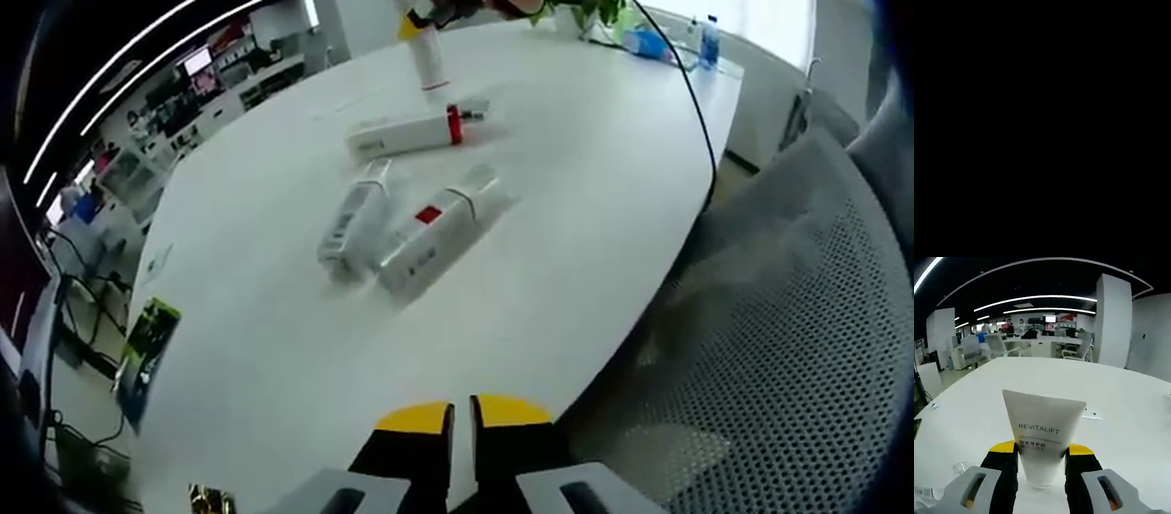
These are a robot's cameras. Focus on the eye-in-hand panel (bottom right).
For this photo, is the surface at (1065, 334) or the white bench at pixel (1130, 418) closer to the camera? the white bench at pixel (1130, 418)
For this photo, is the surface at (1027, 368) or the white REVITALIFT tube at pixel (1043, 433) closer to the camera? the white REVITALIFT tube at pixel (1043, 433)
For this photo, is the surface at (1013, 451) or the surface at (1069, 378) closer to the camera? the surface at (1013, 451)
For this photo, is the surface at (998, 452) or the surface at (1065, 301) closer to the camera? the surface at (998, 452)
